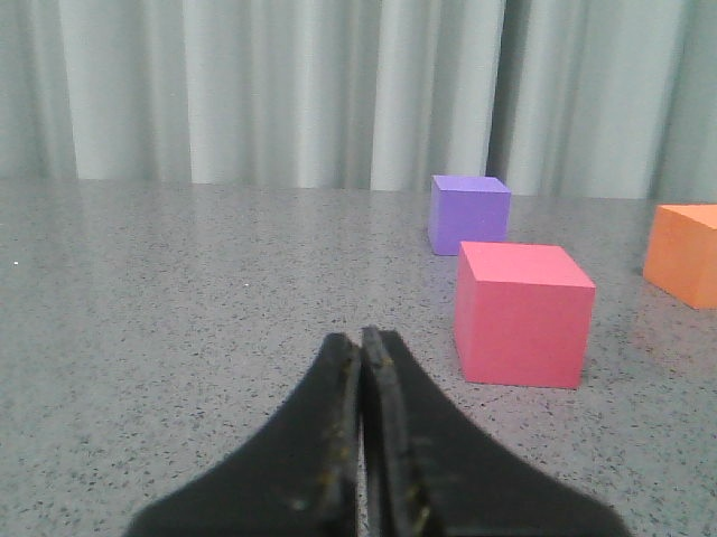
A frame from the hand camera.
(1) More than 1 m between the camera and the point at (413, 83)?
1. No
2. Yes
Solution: 1. No
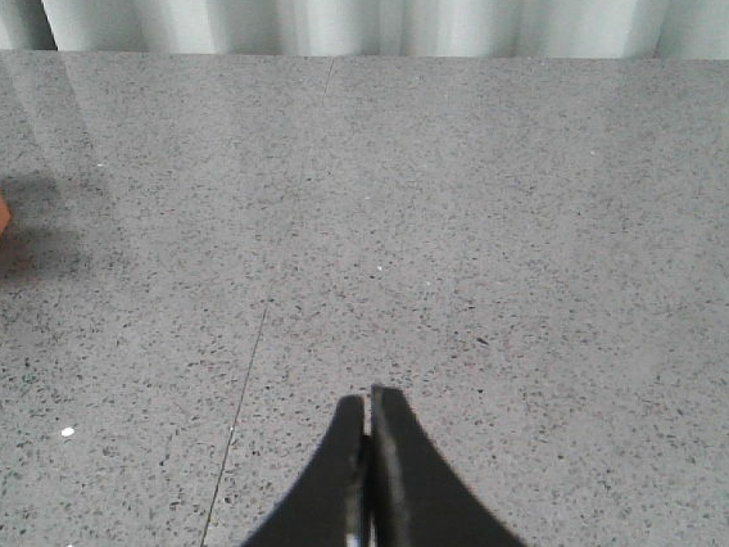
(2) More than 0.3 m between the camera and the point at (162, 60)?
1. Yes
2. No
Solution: 1. Yes
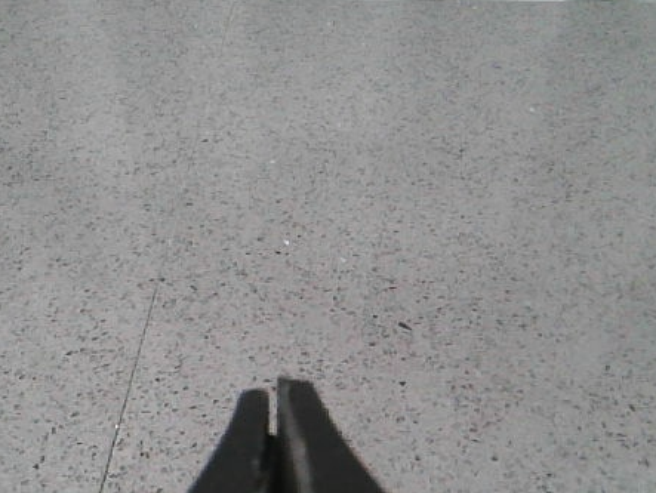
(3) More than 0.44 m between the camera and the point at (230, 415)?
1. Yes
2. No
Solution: 2. No
